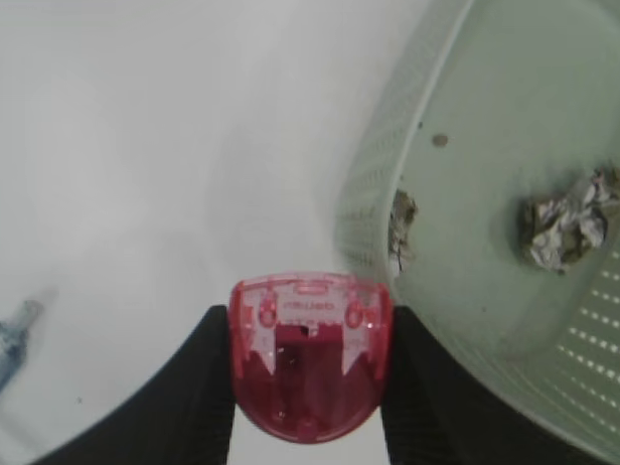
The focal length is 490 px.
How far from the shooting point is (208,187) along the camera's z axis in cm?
20.8

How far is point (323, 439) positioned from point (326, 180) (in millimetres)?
124

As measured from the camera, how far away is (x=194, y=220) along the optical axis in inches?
8.14

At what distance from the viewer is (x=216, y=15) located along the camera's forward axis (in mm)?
208

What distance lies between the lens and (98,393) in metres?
0.199

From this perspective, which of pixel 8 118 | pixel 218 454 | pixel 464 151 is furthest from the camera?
pixel 464 151

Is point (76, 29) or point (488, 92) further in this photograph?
point (488, 92)

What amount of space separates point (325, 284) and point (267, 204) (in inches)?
4.27

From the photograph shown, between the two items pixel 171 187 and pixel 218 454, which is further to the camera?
pixel 171 187

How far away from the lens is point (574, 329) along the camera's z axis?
234 mm

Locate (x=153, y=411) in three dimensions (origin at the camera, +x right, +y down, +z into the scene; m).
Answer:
(-0.024, 0.027, 0.076)

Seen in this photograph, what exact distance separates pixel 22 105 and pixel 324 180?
124 mm

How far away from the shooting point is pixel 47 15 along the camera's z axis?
0.194 meters

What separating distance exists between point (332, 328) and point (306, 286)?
0.035 ft

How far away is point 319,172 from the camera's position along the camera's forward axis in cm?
21.8

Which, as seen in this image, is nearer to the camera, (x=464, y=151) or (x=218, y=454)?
(x=218, y=454)

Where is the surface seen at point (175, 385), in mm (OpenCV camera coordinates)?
(-22, 25, 83)

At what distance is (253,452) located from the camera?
0.694ft

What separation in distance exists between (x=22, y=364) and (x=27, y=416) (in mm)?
21

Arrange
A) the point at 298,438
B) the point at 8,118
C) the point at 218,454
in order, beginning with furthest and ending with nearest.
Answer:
the point at 8,118 → the point at 298,438 → the point at 218,454

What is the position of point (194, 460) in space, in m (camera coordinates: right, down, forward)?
(-0.017, 0.034, 0.075)

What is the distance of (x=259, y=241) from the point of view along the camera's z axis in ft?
0.698

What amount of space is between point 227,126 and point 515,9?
14.9 cm
